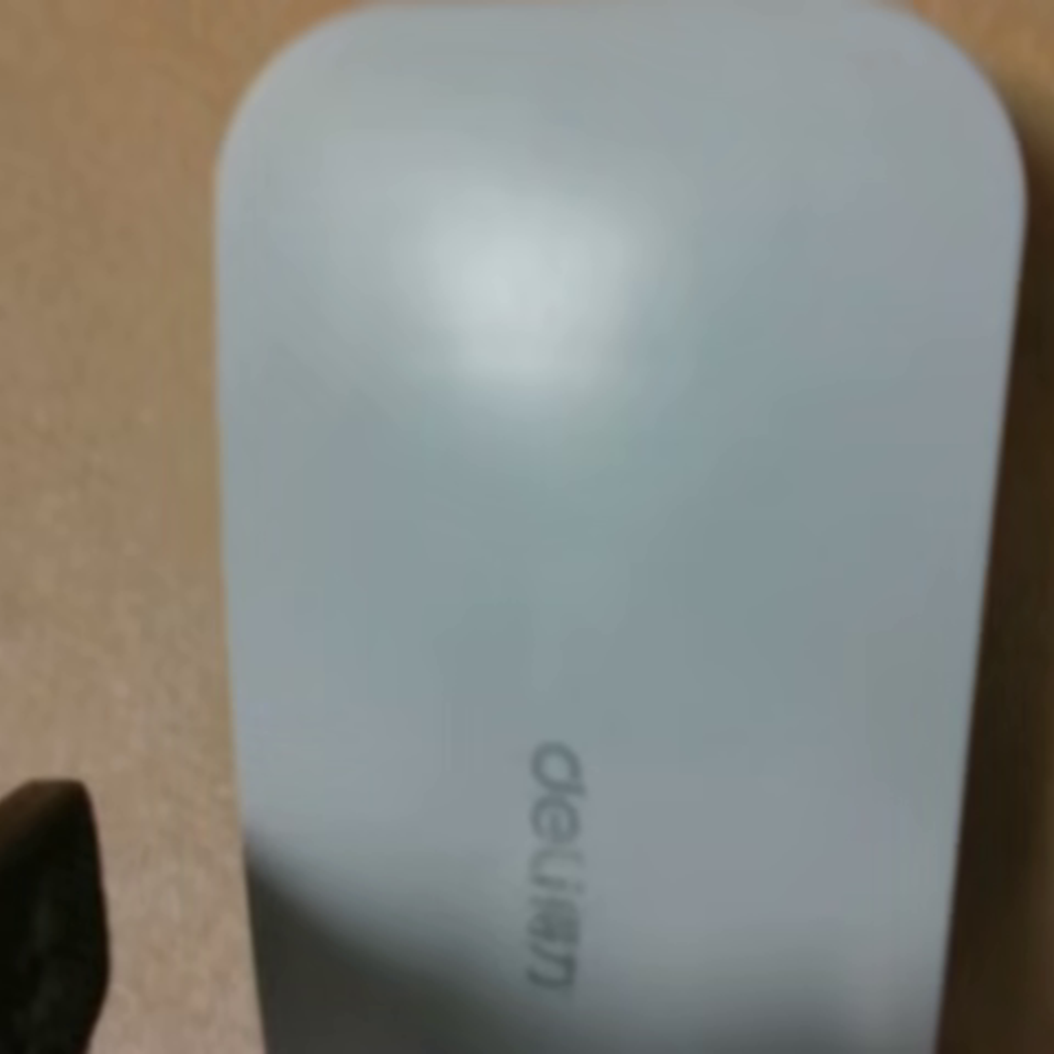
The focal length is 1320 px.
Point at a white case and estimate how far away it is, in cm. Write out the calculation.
Position in the image: (607, 547)
Endpoints: (225, 526), (989, 526)
Apparent span = 989 − 225 = 764 px
Actual span ≈ 5.8 cm
Distance from the camera = focal length × actual span ÷ apparent span = 1320 × 5.8 ÷ 764 = 10.0 cm
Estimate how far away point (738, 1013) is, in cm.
10.6
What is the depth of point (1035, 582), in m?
0.117
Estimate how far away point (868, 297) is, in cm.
9.0
